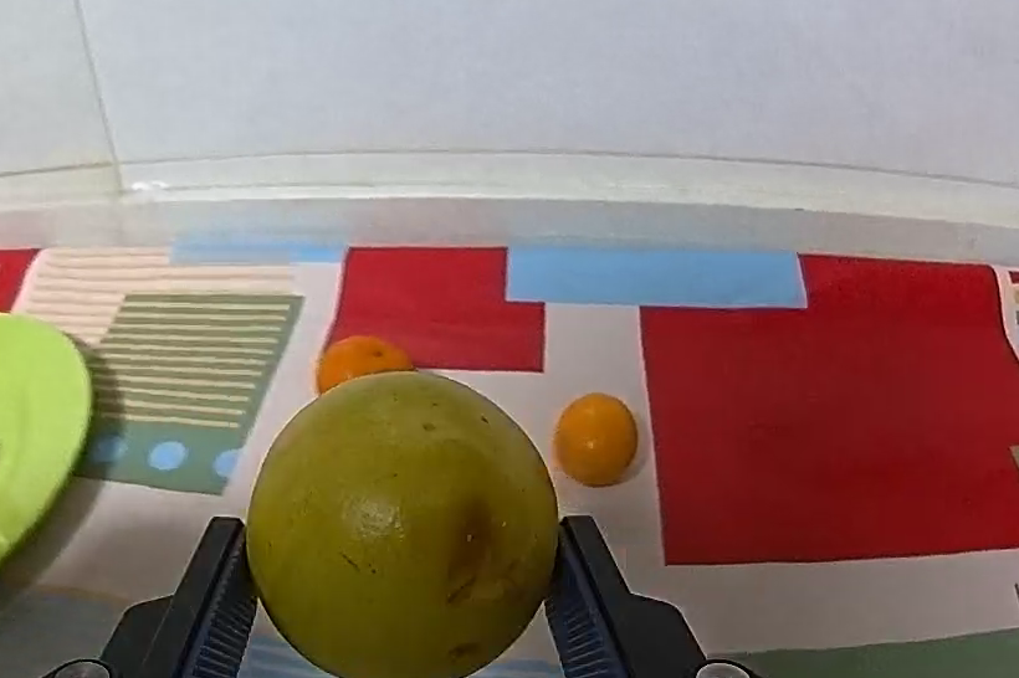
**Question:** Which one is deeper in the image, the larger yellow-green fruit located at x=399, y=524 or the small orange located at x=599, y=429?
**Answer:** The small orange.

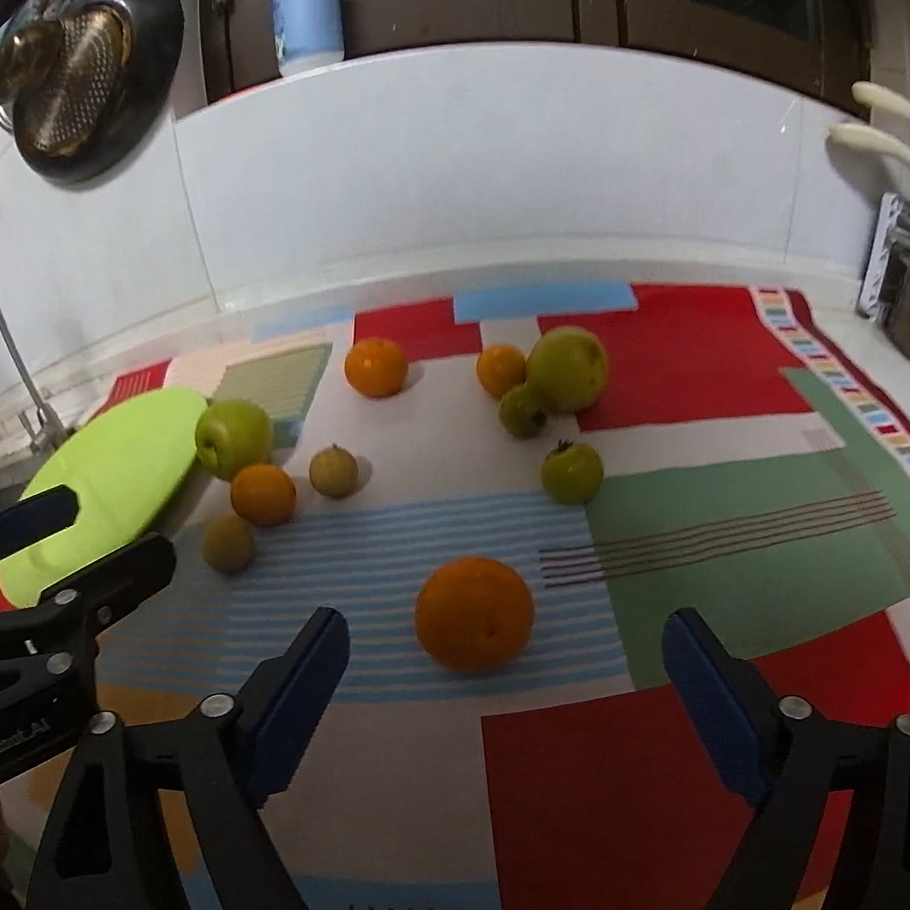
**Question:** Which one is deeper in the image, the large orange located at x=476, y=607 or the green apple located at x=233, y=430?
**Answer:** The green apple.

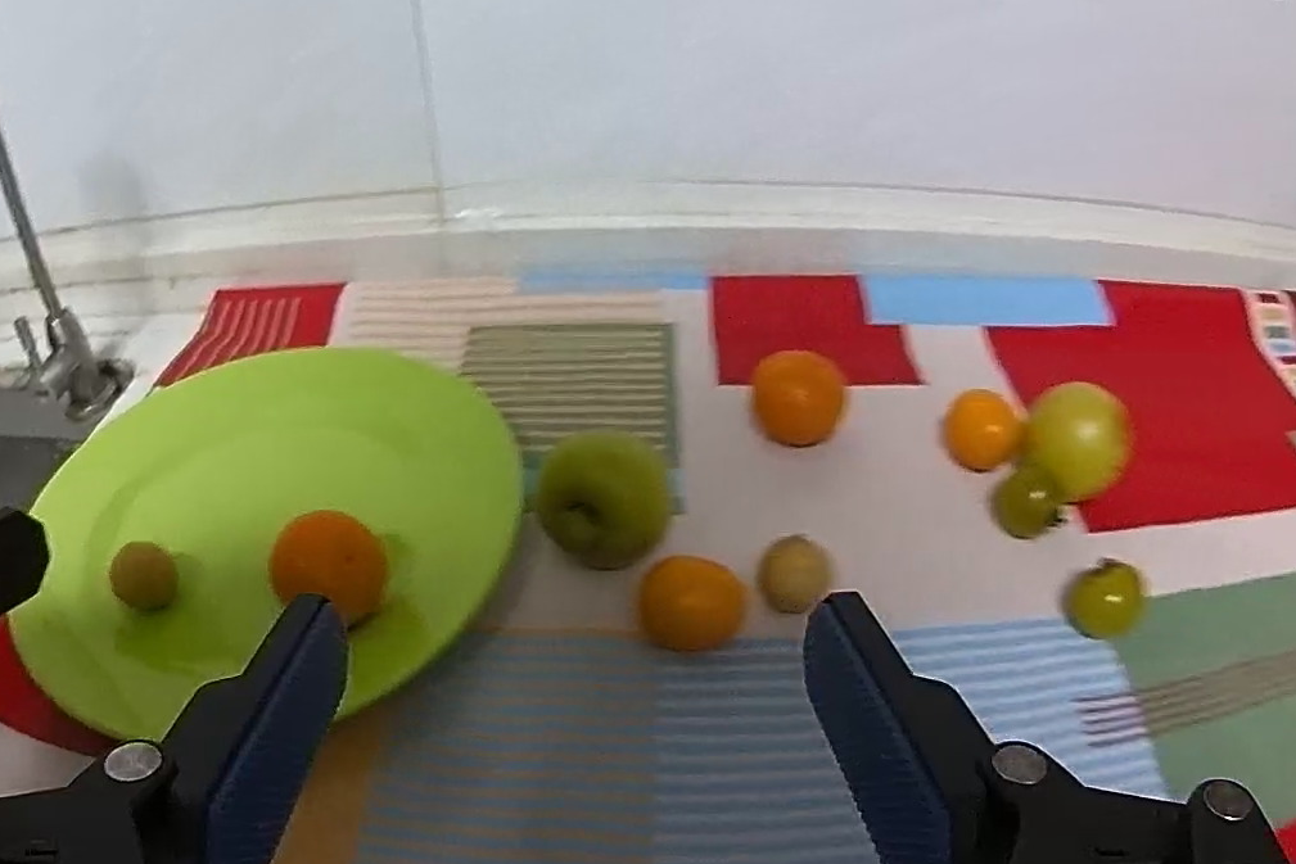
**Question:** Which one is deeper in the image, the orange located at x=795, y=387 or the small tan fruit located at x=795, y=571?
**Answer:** The orange.

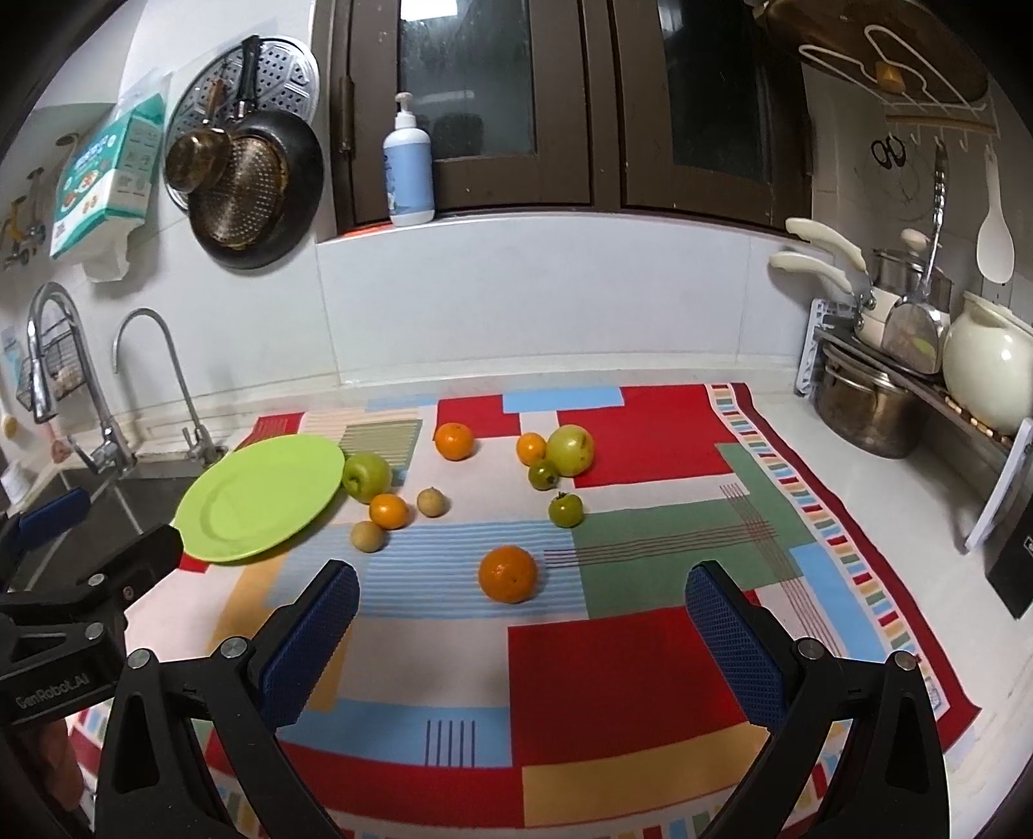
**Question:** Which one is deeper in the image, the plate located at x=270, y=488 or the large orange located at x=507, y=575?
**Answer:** The plate.

